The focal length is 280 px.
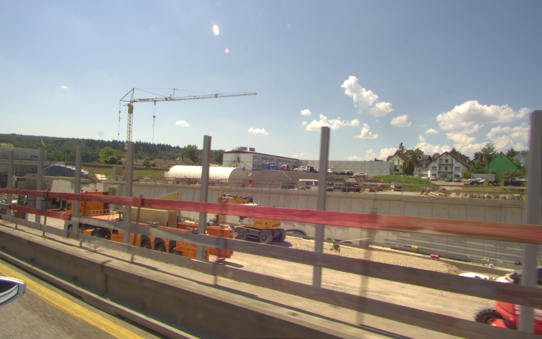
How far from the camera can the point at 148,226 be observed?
58.5 ft

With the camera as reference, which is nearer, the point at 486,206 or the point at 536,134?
the point at 536,134

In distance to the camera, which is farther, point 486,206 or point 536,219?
point 486,206

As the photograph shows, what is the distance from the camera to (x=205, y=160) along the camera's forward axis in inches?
438

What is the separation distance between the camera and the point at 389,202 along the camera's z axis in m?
27.6

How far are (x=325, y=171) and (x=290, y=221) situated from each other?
2430 cm

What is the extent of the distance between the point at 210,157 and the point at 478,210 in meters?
24.2

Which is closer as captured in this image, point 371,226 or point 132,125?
point 371,226

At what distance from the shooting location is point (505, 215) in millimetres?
22897

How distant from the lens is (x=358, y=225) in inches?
1123

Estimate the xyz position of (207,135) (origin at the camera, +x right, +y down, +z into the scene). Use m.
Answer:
(-2.53, -1.50, 10.95)

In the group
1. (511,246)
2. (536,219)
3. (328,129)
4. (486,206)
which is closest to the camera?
(536,219)

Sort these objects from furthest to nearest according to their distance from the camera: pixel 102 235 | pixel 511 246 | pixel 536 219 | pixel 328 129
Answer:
pixel 511 246 > pixel 102 235 > pixel 328 129 > pixel 536 219

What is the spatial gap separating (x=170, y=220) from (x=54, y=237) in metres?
12.3

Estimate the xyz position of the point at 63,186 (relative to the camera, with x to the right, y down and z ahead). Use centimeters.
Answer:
(-4571, 254, 6099)

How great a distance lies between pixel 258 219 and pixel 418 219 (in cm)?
1506

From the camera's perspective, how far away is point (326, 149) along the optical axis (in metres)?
8.62

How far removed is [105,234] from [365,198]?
936 inches

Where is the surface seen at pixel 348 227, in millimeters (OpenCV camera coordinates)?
(8087, 5321, 28906)

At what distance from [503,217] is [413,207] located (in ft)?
21.6

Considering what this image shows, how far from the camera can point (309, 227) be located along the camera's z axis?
3103cm

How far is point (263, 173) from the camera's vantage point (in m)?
71.4

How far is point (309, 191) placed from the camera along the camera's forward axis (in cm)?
3146
